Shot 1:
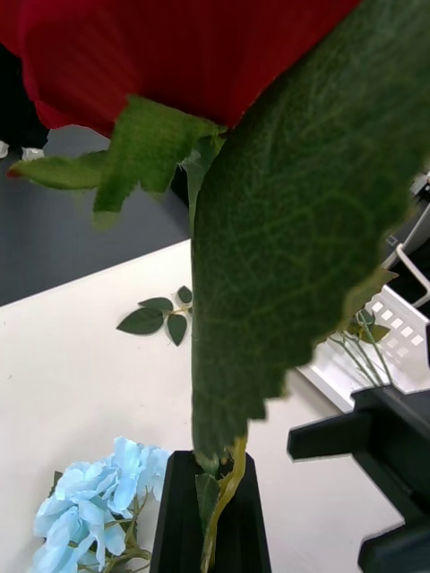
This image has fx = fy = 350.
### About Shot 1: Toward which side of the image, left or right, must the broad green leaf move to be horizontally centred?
right

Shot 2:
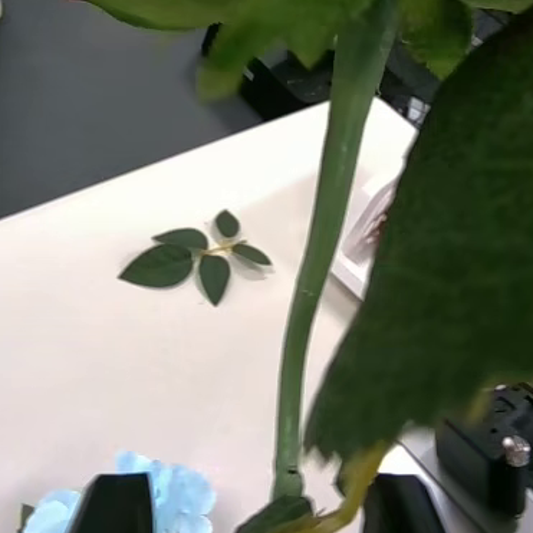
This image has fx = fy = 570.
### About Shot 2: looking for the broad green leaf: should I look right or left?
left

